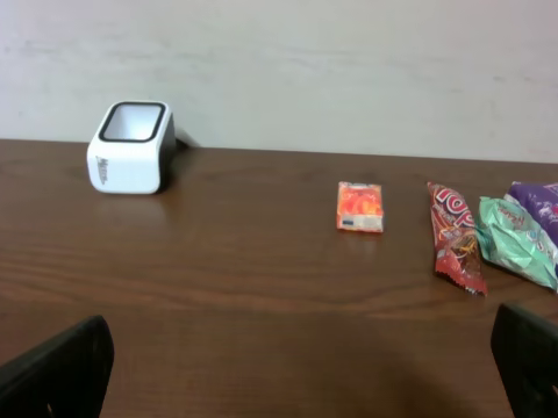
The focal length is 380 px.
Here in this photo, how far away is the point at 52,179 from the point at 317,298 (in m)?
0.41

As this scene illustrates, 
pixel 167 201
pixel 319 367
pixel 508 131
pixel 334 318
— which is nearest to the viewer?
pixel 319 367

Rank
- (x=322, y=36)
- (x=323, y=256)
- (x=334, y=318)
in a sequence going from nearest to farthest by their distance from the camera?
(x=334, y=318) → (x=323, y=256) → (x=322, y=36)

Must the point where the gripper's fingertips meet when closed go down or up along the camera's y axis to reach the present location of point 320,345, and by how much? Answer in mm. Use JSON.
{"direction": "down", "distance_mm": 72}

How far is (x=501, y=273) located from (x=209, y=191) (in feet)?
1.15

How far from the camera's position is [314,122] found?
0.58 meters

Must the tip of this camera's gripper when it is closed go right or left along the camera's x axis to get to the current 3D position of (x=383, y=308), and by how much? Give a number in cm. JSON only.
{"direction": "right", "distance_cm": 8.7}

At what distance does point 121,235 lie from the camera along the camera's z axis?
414 mm

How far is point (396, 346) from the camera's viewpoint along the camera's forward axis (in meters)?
0.29

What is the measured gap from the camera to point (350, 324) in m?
0.31

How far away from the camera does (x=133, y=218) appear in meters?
0.44

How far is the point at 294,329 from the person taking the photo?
0.30 meters

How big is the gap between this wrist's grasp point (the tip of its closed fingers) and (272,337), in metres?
0.21

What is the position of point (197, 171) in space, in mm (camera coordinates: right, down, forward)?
(-117, -54, 547)

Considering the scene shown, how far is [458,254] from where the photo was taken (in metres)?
0.35

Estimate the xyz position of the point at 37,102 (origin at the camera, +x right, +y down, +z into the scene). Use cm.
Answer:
(-37.7, -16.7, 60.1)

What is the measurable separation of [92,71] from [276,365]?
51.3cm

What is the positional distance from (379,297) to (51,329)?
10.72 inches

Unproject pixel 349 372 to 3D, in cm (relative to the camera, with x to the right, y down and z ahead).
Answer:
(5.1, 11.9, 27.1)

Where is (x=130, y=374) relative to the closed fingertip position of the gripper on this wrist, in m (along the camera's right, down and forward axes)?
(-0.108, 0.083, 0.176)

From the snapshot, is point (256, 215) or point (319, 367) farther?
point (256, 215)

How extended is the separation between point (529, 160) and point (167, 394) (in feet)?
2.04

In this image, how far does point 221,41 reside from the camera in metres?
0.53

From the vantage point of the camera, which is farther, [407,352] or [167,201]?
[167,201]

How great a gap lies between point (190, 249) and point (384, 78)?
0.37 meters

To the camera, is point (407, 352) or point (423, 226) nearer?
point (407, 352)

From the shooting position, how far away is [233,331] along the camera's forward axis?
303 mm
